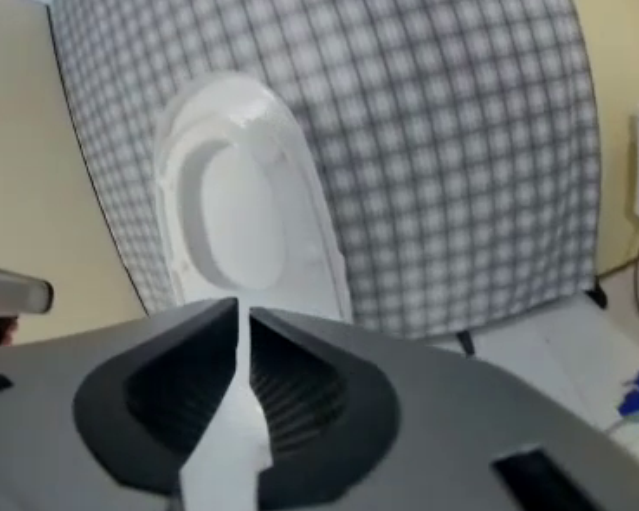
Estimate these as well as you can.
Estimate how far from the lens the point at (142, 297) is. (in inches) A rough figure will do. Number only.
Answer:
46
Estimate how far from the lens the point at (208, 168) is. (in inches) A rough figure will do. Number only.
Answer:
20
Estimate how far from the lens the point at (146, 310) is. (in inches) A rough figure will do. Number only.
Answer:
47
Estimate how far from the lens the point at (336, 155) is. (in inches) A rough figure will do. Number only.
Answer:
26
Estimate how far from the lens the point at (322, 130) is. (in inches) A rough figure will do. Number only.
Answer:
25
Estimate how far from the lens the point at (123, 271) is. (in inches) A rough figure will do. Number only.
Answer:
43
